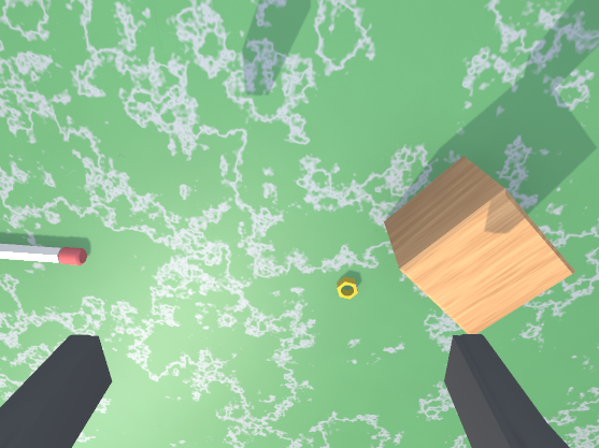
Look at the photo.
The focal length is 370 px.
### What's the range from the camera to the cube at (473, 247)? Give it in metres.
0.132

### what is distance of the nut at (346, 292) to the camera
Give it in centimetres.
19.5

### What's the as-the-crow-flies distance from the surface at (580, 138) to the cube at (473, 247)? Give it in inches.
3.0

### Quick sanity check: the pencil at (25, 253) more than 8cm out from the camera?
yes

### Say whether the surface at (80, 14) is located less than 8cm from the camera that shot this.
no

